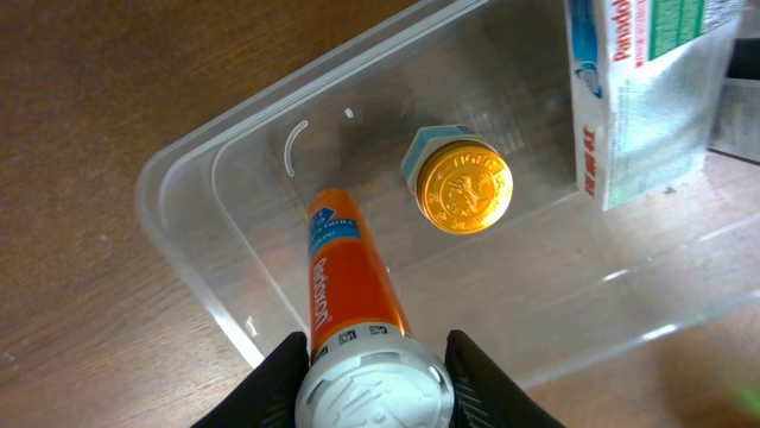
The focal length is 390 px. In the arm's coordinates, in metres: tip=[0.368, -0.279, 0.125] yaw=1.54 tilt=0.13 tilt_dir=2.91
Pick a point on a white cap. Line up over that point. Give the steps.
White cap: at (375, 384)
Spot straight below the gripper: (374, 198)
Error right in the picture ≈ 0.000 m
Error up in the picture ≈ 0.010 m (measured parallel to the ground, though from here the point appears below the landing spot)
Picture right, in the arm's axes = (cos(yaw), sin(yaw)) = (cos(1.54), sin(1.54)) = (0.031, 1.000)
Picture up, in the arm's axes = (-sin(yaw), cos(yaw)) = (-1.000, 0.031)
Move = error right * picture right + error up * picture up = 0.000 * (0.031, 1.000) + 0.010 * (-1.000, 0.031) = (-0.010, 0.000) m
Target = tip + move = (0.368, -0.279) + (-0.010, 0.000) = (0.358, -0.279) m
Distance to move = sqrt((-0.010)^2 + 0.000^2) = 0.010 m
Lined up to begin with (within 0.02 m)? 0.010 < 0.02, so yes
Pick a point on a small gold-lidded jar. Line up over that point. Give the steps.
Small gold-lidded jar: at (460, 176)
Spot straight below the gripper: (374, 198)
Error right in the picture ≈ 0.034 m
Error up in the picture ≈ 0.028 m
Picture right, in the arm's axes = (cos(yaw), sin(yaw)) = (cos(1.54), sin(1.54)) = (0.031, 1.000)
Picture up, in the arm's axes = (-sin(yaw), cos(yaw)) = (-1.000, 0.031)
Move = error right * picture right + error up * picture up = 0.034 * (0.031, 1.000) + 0.028 * (-1.000, 0.031) = (-0.027, 0.035) m
Target = tip + move = (0.368, -0.279) + (-0.027, 0.035) = (0.341, -0.244) m
Distance to move = sqrt((-0.027)^2 + 0.035^2) = 0.044 m
Lined up to begin with (within 0.02 m)? 0.044 >= 0.02, so no
